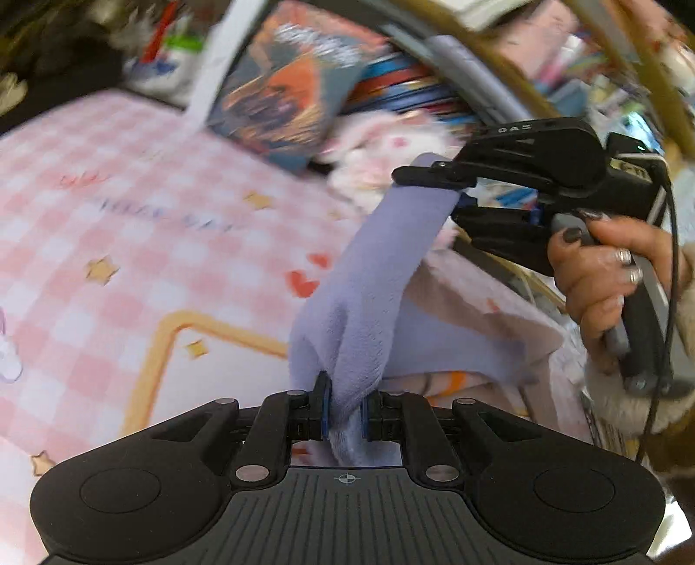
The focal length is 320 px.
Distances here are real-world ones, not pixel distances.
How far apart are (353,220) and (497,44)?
1.204ft

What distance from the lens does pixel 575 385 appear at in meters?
0.51

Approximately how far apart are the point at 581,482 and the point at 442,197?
0.617 feet

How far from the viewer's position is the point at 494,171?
186 mm

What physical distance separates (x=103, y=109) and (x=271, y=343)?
40.1 centimetres

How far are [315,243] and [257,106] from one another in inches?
8.63

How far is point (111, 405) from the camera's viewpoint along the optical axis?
129mm

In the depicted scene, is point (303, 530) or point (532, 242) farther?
point (532, 242)

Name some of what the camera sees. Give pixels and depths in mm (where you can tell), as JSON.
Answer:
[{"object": "lavender garment", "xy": [374, 278]}, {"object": "book cover", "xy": [287, 83], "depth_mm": 352}, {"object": "pink checked mat", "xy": [130, 226], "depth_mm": 208}]

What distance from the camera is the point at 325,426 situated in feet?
0.32

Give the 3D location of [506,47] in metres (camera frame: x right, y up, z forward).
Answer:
(0.239, 0.382, 0.336)

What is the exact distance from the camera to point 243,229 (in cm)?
28.3

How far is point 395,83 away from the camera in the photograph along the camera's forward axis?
0.45m

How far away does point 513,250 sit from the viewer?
22.5 centimetres

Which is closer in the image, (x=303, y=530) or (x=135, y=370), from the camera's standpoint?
(x=303, y=530)

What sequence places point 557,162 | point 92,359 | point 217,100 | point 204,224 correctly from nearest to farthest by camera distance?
point 92,359
point 557,162
point 204,224
point 217,100

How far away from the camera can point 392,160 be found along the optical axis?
402 mm

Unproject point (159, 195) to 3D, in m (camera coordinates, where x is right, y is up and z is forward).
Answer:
(-0.172, 0.095, 0.248)
